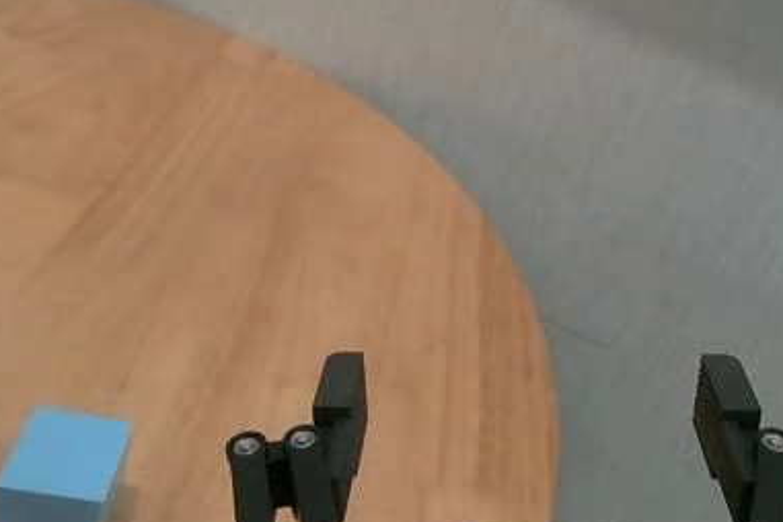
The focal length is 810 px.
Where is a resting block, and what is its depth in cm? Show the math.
Pixel: (56, 486)
Opposite edges: (0, 471), (112, 499)
Size in the image = √((112 - 0)² + (499 - 471)²) = 115 px
Real size ≈ 3.2 cm
Distance from the camera = focal length · real size / size in the image = 810 · 3.2 / 115 = 22.5 cm
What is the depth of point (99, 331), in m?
0.323
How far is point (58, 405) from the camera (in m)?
0.288
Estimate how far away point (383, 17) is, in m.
0.565
